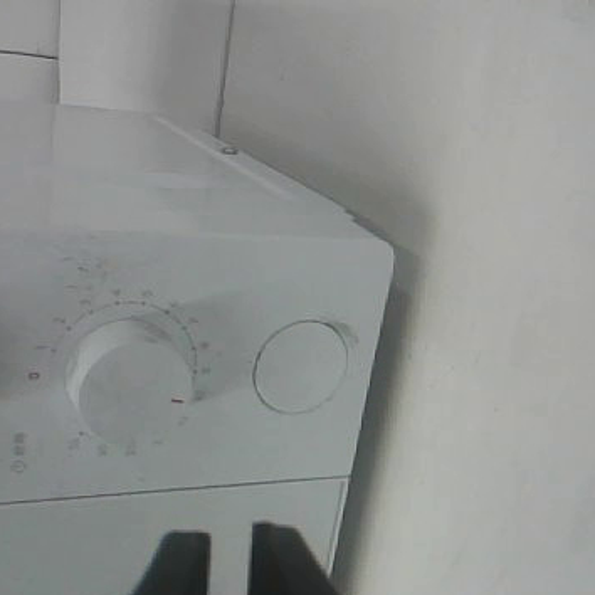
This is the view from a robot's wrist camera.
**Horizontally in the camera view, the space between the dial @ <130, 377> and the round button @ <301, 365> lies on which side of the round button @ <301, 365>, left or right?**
left

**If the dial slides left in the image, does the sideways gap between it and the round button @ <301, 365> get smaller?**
no

